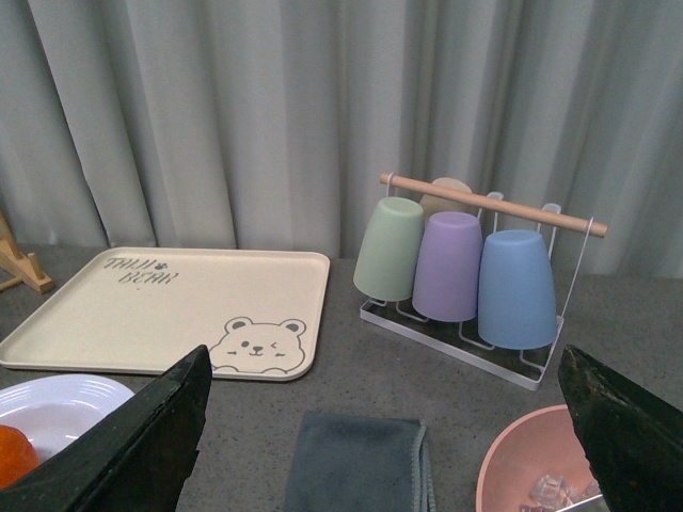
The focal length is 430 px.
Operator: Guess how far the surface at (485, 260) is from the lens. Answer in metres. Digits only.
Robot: 0.424
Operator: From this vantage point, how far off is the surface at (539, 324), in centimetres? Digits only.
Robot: 40.8
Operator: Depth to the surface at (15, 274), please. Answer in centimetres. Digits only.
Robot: 66.4
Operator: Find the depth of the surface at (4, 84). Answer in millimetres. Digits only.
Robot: 595
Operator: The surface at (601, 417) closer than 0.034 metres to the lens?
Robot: no
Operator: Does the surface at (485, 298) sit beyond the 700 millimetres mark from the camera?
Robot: no
